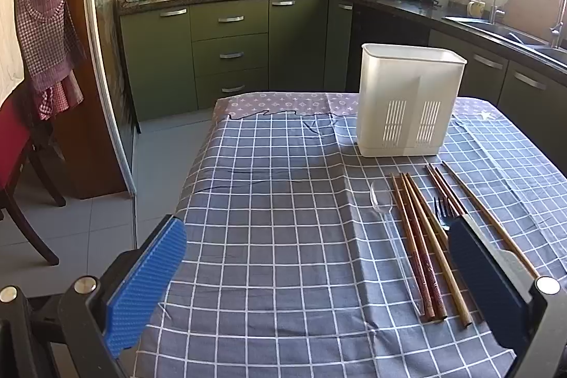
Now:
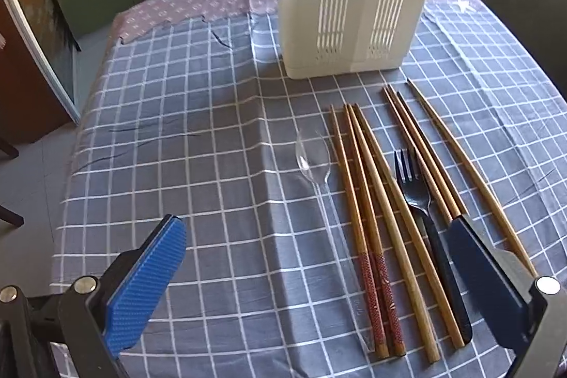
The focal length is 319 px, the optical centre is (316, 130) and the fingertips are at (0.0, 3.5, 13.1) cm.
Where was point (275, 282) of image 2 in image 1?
[355, 267]
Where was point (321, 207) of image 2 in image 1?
[386, 228]
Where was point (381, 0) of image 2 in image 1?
[426, 104]
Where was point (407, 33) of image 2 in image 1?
[441, 129]
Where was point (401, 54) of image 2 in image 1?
[437, 144]
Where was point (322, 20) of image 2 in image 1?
[389, 115]
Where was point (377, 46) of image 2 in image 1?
[421, 137]
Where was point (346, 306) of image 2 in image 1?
[403, 285]
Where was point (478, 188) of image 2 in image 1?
[492, 225]
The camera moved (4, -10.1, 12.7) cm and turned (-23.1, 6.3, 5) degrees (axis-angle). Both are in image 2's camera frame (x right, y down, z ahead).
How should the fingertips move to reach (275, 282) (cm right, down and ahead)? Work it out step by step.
Same point in image 1: (355, 267)
Lens distortion: large, but it has little effect on this depth
Without the rotation = (355, 267) rotated by (23.1, -6.3, -5) degrees = (323, 128)
Parallax in y = 128 - 282 = -154 px
Pixels from centre = 128 - 130 = -2 px
Depth = (focal length · move down - pixels from centre · move ahead) / parallax = (319 · (-10.1) - (-2) · 12.7) / (-154) = (-3221.9 - (-25.4)) / (-154) = -3196.5 / (-154) = 20.8 cm
Right of the camera ≈ -2.9 cm
Down from the camera ≈ 10.9 cm
From the fingertips = (right, down, depth) - fingertips = (-2.9, 10.9, 20.8) - (0.0, 3.5, 13.1) = (-2.9, 7.4, 7.7) cm
Between the fingers? no
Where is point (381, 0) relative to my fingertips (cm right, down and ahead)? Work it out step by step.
Same point in image 1: (426, 104)
Lens distortion: too large to triangulate
Estimated depth ≈ 26.2 cm
Right of the camera ≈ 5.8 cm
Down from the camera ≈ -11.5 cm
From the fingertips = (right, down, depth) - fingertips = (5.8, -11.5, 26.2) - (0.0, 3.5, 13.1) = (5.8, -15.0, 13.1) cm
Between the fingers? no
